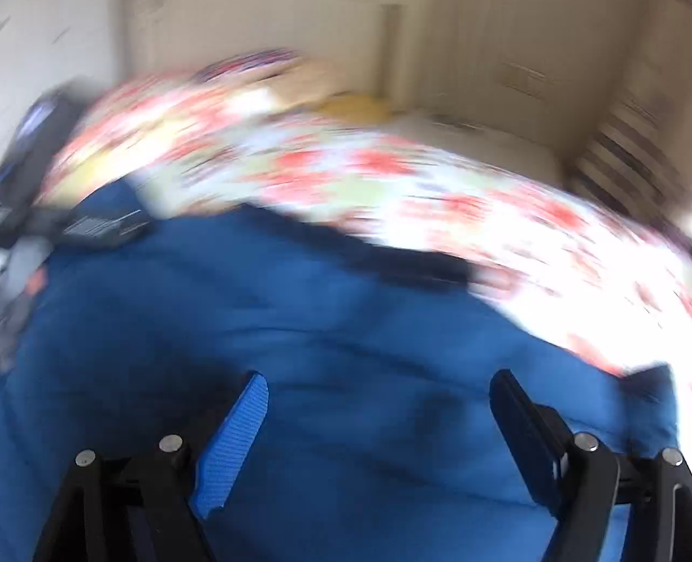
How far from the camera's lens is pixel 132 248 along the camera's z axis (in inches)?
7.83

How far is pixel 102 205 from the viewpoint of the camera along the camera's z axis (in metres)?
0.226

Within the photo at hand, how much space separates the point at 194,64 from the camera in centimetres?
123.3

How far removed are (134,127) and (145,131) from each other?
0.085 feet

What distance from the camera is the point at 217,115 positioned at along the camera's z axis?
46.6 centimetres

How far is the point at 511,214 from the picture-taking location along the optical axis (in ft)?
1.093

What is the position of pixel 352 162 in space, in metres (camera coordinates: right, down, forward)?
(0.006, -0.142, 0.386)

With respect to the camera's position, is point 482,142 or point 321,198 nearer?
point 321,198

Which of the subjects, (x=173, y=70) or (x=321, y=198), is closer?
(x=321, y=198)

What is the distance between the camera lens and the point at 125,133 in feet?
1.256

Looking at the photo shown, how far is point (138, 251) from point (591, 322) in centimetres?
36.1

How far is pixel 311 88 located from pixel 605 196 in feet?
2.914

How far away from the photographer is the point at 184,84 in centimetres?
49.8

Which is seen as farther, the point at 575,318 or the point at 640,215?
the point at 640,215

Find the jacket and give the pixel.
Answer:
[353,365]

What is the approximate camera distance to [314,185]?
0.347 metres

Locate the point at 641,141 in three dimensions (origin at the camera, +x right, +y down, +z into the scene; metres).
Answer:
(0.676, -0.337, 0.501)

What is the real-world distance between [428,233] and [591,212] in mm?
269
